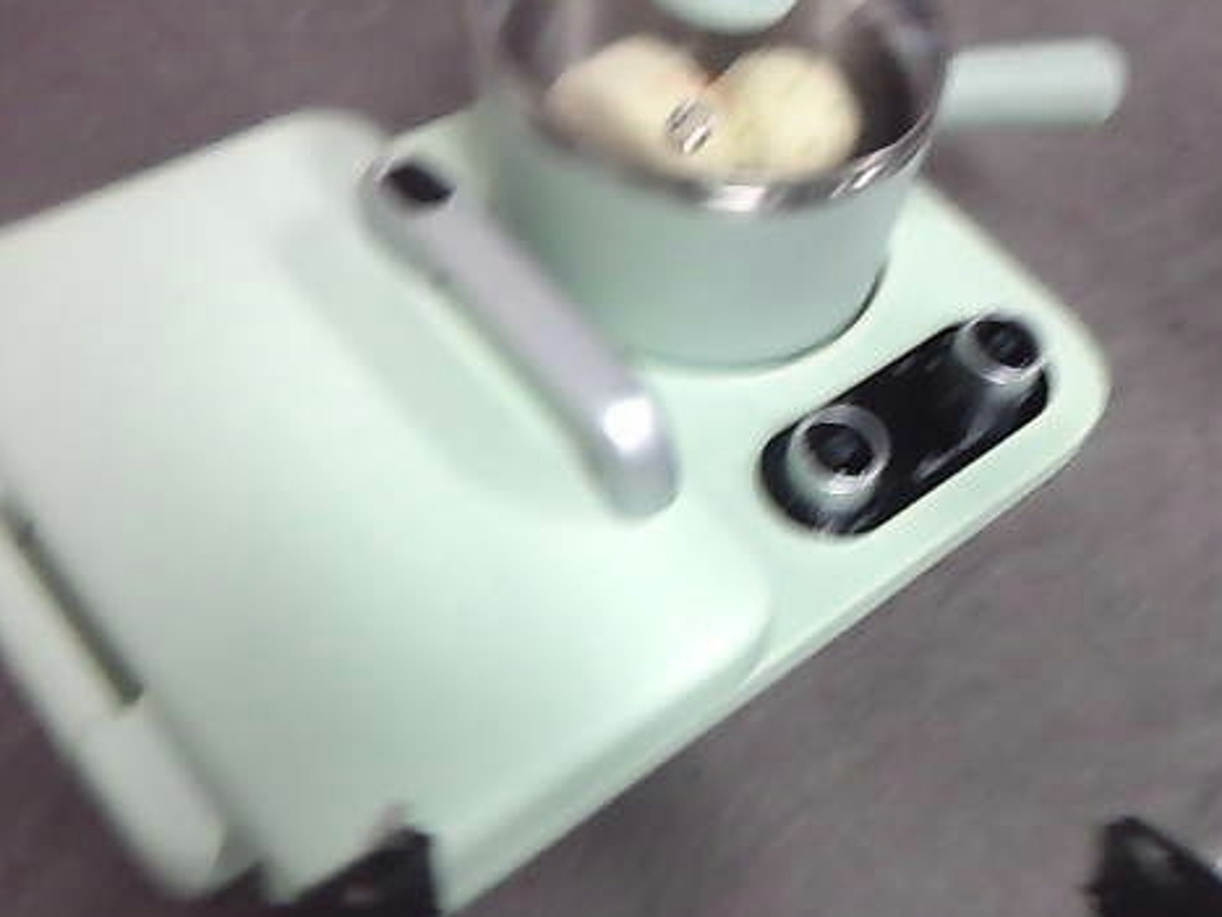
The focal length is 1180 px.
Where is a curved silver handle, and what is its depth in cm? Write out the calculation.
Location: (432, 223)
Opposite edges: (386, 163), (673, 495)
Size in pixels = √((673 - 386)² + (495 - 163)²) = 439 px
Actual size ≈ 13.4 cm
Depth = focal length · actual size / size in pixels = 1180 · 13.4 / 439 = 36.0 cm
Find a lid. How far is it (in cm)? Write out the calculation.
Location: (740, 79)
Opposite edges: (486, 79), (943, 79)
Size in pixels = 943 - 486 = 457 px
Actual size ≈ 14.6 cm
Depth = focal length · actual size / size in pixels = 1180 · 14.6 / 457 = 37.7 cm
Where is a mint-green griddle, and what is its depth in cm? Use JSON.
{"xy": [312, 586], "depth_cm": 33.4}
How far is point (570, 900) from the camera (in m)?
0.390
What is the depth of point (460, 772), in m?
0.316
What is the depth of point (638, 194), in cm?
36.1
